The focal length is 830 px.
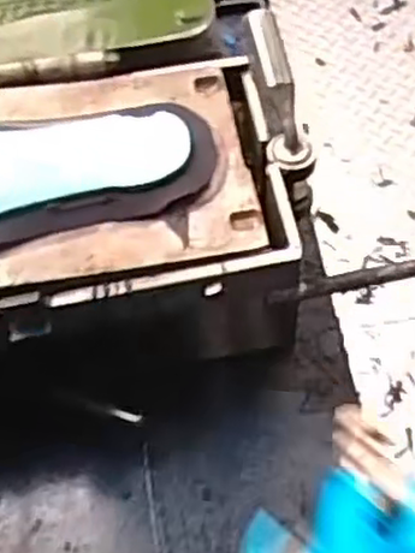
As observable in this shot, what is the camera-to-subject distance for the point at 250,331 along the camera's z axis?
674 millimetres

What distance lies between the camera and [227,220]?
1.826 feet

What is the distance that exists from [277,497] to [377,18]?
1.652m

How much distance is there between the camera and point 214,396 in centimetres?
66.7

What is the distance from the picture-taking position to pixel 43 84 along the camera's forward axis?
0.625 metres

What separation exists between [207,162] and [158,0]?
0.639 ft

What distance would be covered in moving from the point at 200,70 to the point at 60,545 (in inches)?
14.24

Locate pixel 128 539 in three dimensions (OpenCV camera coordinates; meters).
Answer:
(-0.055, 0.184, 0.619)

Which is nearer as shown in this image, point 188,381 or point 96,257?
point 96,257

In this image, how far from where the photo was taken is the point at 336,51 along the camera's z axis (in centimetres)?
194.3

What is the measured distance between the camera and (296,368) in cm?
67.7

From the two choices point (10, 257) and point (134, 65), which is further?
point (134, 65)

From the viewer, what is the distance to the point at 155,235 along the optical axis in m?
0.551

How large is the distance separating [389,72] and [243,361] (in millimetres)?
1386

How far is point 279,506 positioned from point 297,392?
0.293ft

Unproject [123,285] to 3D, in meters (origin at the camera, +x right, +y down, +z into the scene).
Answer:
(-0.054, 0.005, 0.543)

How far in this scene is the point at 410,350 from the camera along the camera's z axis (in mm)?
1443

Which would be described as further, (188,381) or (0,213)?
(188,381)

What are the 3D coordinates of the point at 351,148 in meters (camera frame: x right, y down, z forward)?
(0.310, -0.275, 1.745)

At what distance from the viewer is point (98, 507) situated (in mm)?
636

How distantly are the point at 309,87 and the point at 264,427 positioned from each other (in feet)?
4.401
